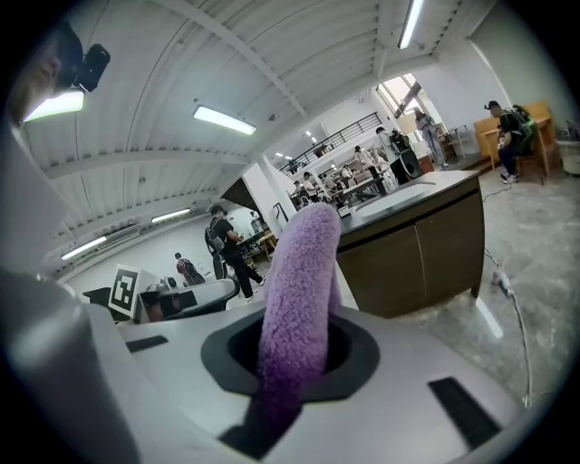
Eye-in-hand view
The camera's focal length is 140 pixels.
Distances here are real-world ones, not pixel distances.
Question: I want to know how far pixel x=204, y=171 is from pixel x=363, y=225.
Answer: The distance of pixel x=204, y=171 from pixel x=363, y=225 is about 377 centimeters.

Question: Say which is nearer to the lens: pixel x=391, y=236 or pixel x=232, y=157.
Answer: Comparing pixel x=391, y=236 and pixel x=232, y=157, the smaller distance from the camera belongs to pixel x=391, y=236.

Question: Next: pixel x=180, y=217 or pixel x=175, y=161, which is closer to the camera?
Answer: Between pixel x=180, y=217 and pixel x=175, y=161, the lens is nearest to pixel x=175, y=161.

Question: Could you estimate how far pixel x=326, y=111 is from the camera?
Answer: From the lens, pixel x=326, y=111 is about 252 centimeters away.

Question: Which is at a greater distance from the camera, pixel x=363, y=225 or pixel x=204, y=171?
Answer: Of pixel x=363, y=225 and pixel x=204, y=171, the one farther from the camera is pixel x=204, y=171.

